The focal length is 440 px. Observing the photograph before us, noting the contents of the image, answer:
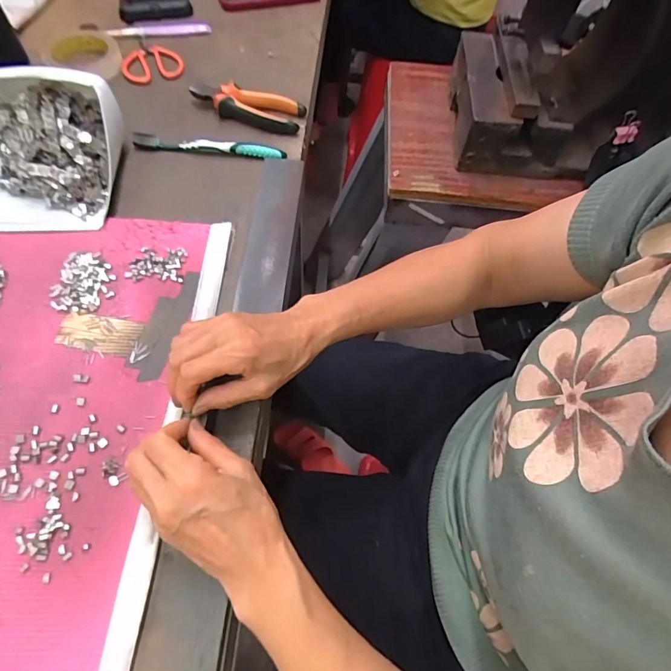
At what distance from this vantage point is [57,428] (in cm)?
37.4

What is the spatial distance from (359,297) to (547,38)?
15.74 inches

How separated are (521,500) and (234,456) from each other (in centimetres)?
20.5

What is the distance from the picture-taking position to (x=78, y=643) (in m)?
0.308

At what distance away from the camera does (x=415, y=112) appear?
2.233 ft

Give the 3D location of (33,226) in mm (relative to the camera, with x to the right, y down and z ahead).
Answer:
(-323, -117, 476)

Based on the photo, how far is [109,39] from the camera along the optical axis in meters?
0.646

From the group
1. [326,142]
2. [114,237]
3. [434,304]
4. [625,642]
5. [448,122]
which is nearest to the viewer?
[625,642]

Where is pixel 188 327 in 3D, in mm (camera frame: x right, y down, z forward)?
(-122, -6, 368)

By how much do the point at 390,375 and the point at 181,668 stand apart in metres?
0.367

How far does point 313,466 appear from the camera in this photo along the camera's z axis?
3.478 feet

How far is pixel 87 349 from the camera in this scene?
41.2 cm

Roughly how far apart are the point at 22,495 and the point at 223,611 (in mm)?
182

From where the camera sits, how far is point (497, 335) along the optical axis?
0.797 metres

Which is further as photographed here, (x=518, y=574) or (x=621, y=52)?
(x=621, y=52)

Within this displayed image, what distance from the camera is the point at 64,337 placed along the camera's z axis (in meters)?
0.416

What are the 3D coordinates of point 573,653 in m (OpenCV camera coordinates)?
(0.124, 0.165, 0.231)

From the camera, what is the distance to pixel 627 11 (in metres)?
0.517

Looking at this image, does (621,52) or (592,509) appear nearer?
(592,509)

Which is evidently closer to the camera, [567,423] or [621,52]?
[567,423]

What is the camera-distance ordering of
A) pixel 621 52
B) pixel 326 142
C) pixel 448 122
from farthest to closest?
pixel 326 142 > pixel 448 122 > pixel 621 52

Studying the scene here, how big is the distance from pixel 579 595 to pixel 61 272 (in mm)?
496

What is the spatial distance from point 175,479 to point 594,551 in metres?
0.246
